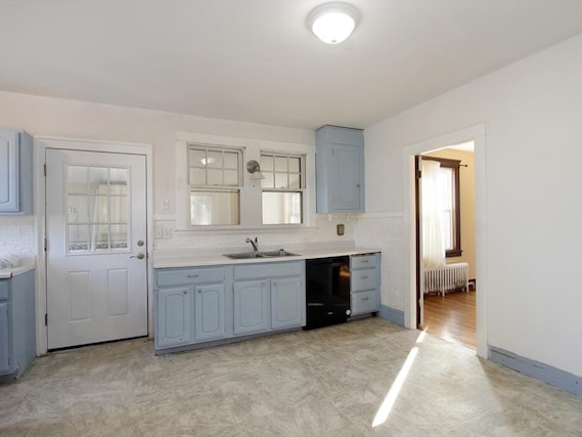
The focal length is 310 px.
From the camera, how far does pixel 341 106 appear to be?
3.47m

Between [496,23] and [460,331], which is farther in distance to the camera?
[460,331]

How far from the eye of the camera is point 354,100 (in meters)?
3.29

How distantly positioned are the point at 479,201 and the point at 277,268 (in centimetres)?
211

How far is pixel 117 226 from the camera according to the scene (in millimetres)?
3457

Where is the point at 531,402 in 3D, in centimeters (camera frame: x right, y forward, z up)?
(164, 208, -126)

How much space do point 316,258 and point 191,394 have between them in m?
1.85

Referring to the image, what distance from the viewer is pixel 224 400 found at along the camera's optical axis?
2268mm

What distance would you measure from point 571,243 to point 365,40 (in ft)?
6.79

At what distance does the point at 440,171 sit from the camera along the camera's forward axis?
5.29 metres

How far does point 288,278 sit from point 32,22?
291cm

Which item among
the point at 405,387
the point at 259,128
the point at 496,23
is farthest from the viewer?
the point at 259,128

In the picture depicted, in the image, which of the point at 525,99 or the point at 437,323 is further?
the point at 437,323

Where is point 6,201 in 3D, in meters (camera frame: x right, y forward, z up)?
(-2.46, 2.83, 0.15)

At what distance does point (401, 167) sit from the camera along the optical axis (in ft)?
12.1

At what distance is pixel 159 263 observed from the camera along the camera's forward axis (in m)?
3.14

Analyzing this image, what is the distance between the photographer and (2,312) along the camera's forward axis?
257 centimetres

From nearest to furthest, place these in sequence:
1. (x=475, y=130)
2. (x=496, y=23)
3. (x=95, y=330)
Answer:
(x=496, y=23) < (x=475, y=130) < (x=95, y=330)

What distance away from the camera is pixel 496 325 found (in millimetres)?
2688

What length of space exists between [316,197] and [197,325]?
2.20 meters

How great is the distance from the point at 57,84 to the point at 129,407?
279 cm

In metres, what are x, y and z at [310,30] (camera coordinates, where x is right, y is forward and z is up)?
(0.13, 2.07, 1.24)

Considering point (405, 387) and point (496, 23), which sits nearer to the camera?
point (496, 23)
